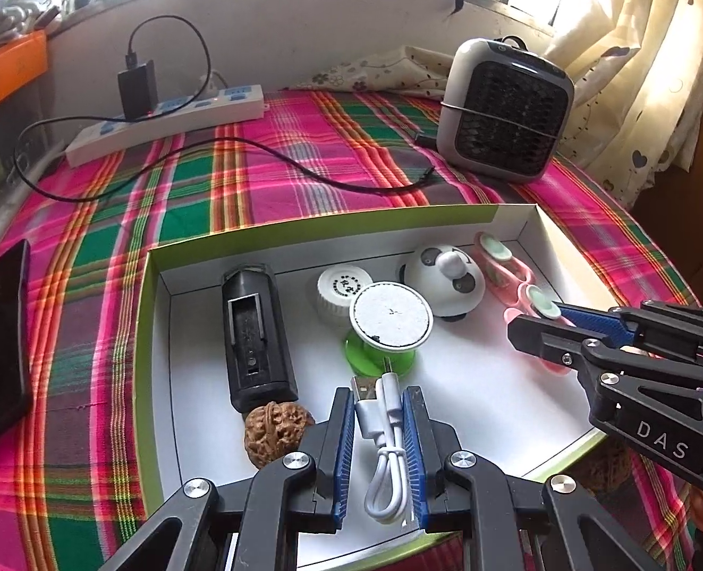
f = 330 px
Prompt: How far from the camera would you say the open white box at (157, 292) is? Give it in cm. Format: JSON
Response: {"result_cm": 13.9}

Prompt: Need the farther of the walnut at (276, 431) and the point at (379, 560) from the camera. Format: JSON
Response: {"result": "walnut at (276, 431)"}

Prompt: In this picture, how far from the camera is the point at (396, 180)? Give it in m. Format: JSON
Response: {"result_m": 0.259}

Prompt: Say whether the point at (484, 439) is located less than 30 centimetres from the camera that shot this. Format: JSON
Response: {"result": true}

